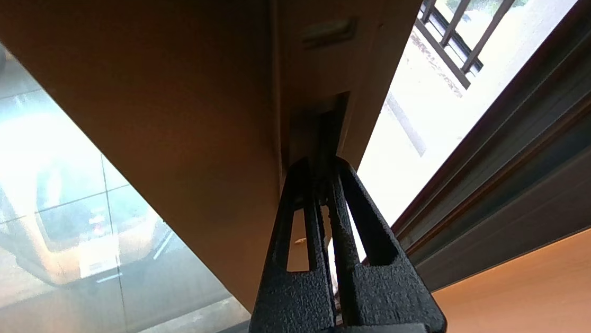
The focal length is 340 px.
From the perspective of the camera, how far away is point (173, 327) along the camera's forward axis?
1060mm

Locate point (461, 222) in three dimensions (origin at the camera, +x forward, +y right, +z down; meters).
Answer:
(0.388, 0.191, 0.065)

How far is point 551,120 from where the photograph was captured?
24.8 cm

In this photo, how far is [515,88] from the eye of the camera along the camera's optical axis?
0.857 feet

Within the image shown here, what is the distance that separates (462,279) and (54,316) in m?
1.167

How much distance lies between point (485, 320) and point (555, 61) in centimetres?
34.2

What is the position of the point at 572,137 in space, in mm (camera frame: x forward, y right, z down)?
(241, 198, -21)

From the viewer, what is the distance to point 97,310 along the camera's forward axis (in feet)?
3.376

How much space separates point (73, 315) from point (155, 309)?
0.784 ft

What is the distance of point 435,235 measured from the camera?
44.1cm

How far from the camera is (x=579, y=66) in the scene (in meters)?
0.217

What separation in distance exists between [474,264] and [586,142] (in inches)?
8.27

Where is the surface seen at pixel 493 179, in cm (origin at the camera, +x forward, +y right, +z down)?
(31.7, 18.6, 1.2)

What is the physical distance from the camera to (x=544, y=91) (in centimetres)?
24.4

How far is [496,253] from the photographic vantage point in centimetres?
35.7

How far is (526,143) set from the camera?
0.273m

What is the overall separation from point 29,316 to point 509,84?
135.0 cm

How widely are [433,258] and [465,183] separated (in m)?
0.161
